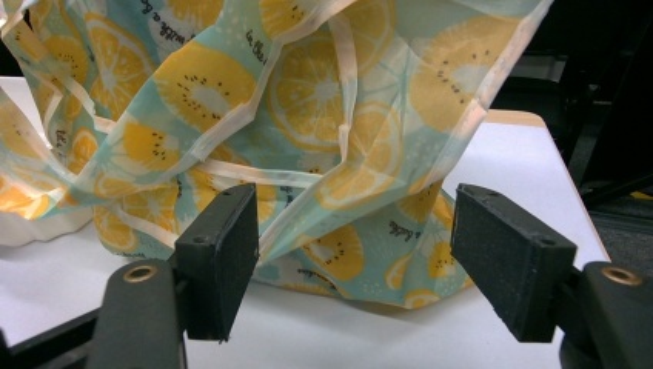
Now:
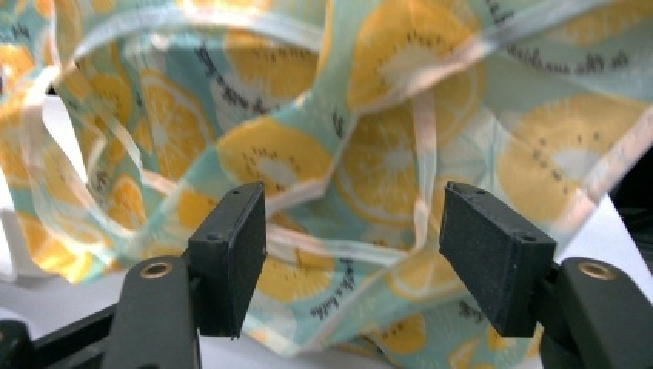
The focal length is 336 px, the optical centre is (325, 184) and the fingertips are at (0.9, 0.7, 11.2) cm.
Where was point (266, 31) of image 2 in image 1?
out of view
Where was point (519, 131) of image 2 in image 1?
[427, 55]
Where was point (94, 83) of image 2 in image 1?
[49, 46]
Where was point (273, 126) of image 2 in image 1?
[197, 48]
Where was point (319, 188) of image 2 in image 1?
[249, 112]
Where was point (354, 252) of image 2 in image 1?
[293, 180]
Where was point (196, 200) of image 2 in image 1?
[140, 133]
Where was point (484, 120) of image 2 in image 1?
[398, 48]
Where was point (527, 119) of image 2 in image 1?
[433, 43]
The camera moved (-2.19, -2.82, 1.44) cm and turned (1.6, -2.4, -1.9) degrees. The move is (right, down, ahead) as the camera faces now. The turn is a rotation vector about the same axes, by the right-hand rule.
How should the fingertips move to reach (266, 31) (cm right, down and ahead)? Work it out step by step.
In image 1: out of view, so can't triangulate
Estimated depth ≈ 11.9 cm
Right of the camera = (x − centre x) × depth ÷ focal length = (266 − 325) × 11.9 ÷ 336 = -2.1 cm
Down from the camera = (y − centre y) × depth ÷ focal length = (31 − 184) × 11.9 ÷ 336 = -5.4 cm
From the fingertips = (right, down, depth) − fingertips = (-2.1, -5.4, 11.9) − (0.9, 0.7, 11.2) = (-3.0, -6.1, 0.7) cm
Between the fingers? no
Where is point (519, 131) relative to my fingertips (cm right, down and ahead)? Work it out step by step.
In image 1: (427, 55)
Lens distortion: small
Corrected for the turn = (427, 55) rotated by (-1.6, 2.4, 1.9) degrees = (446, 68)
Parallax in x = 446 − 519 = -73 px
Pixels from centre = 446 − 325 = 121 px
Depth = (focal length × move right − pixels from centre × move ahead) ÷ parallax = (336 × (-2.19) − 121 × 1.44) ÷ (-73) = (-735.84 − 174.24) ÷ (-73) = -910.08 ÷ (-73) = 12.5 cm
Right of the camera = (x − centre x) × depth ÷ focal length = (519 − 325) × 12.5 ÷ 336 = 7.2 cm
Down from the camera = (y − centre y) × depth ÷ focal length = (131 − 184) × 12.5 ÷ 336 = -2.0 cm
From the fingertips = (right, down, depth) − fingertips = (7.2, -2.0, 12.5) − (0.9, 0.7, 11.2) = (6.3, -2.7, 1.3) cm
Between the fingers? no
